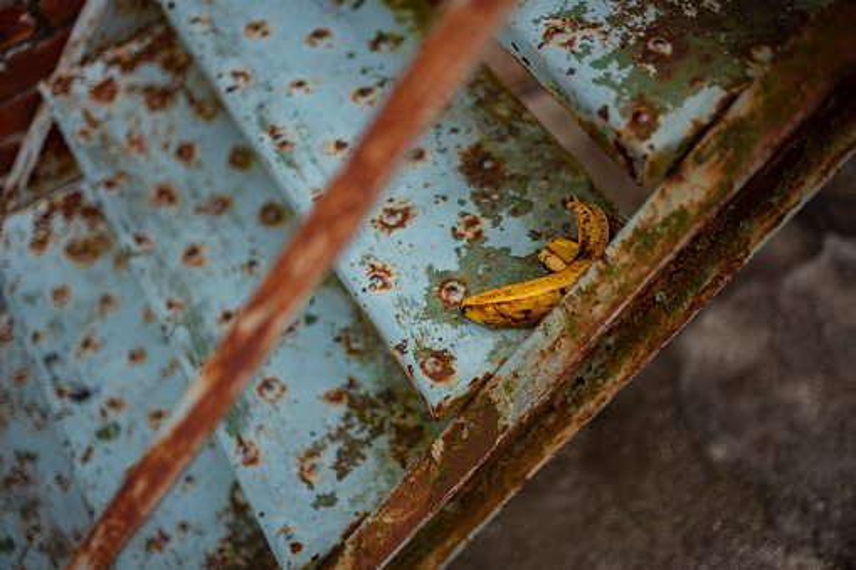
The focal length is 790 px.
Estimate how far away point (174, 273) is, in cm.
99.8
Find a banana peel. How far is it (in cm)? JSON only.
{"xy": [549, 286], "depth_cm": 73.7}
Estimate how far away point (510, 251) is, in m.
0.806
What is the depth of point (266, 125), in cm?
91.9
